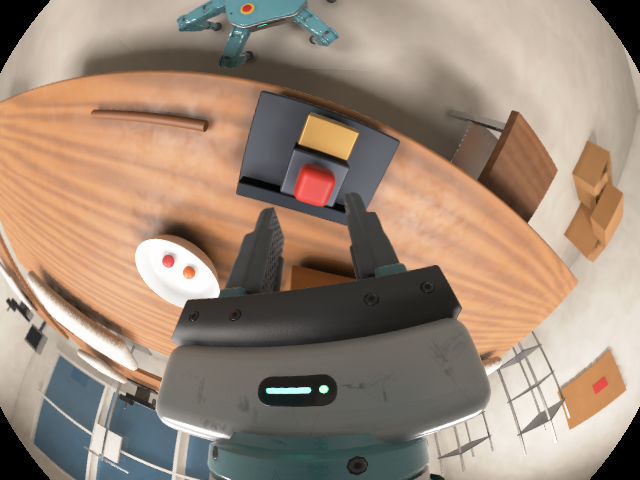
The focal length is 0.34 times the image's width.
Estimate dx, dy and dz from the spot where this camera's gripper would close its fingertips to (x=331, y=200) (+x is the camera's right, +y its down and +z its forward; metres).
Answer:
(0.017, -0.026, 0.075)

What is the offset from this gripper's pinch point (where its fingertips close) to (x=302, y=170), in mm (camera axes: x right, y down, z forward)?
(-10, -45, 32)

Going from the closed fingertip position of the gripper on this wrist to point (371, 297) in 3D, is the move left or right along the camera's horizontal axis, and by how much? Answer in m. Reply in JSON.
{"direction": "right", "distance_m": 0.020}

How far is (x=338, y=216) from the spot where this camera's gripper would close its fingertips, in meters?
0.113

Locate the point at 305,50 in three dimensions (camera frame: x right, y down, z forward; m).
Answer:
(-0.064, -0.834, 0.701)

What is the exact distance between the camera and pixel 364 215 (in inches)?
4.51

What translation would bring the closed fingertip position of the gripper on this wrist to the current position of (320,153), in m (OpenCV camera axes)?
(0.006, -0.071, 0.055)

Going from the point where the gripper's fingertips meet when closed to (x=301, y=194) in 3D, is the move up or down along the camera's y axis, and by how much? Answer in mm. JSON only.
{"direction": "up", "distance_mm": 25}

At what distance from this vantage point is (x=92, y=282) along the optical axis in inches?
16.39

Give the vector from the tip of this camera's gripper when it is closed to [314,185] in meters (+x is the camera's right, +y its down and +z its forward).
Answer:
(0.001, -0.032, 0.035)

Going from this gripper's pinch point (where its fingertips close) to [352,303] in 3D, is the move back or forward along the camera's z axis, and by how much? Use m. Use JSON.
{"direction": "back", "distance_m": 0.092}

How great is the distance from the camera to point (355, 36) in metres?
0.658

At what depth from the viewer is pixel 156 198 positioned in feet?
0.936

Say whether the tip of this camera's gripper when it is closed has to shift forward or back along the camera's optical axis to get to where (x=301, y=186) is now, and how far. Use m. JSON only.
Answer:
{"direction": "forward", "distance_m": 0.035}

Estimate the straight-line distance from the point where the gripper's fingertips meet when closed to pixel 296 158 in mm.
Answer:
79

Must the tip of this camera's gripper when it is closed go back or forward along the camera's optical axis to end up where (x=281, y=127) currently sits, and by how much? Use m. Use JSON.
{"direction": "forward", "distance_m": 0.063}

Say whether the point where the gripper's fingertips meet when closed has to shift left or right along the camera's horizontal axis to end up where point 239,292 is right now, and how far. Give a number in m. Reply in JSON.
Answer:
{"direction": "left", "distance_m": 0.028}

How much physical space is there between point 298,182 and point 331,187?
0.030 metres

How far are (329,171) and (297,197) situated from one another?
38 mm

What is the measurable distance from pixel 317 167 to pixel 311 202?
0.033m
